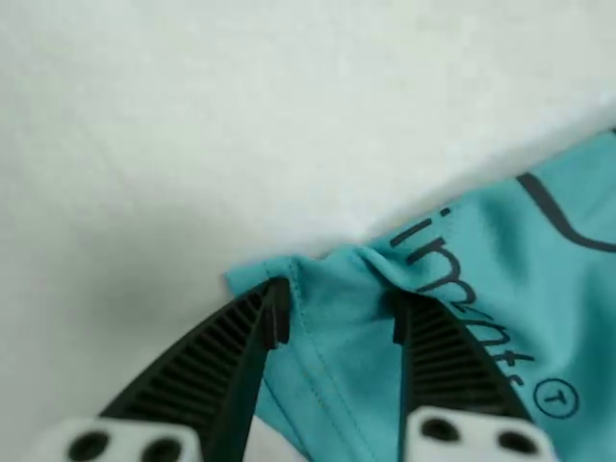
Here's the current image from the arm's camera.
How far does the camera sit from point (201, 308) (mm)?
around 149 millimetres
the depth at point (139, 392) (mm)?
around 86 millimetres
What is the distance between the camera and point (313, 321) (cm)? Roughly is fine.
around 14 centimetres
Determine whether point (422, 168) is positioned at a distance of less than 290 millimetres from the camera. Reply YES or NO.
YES
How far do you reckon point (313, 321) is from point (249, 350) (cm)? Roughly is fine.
around 4 centimetres
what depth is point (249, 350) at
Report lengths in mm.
around 103 millimetres
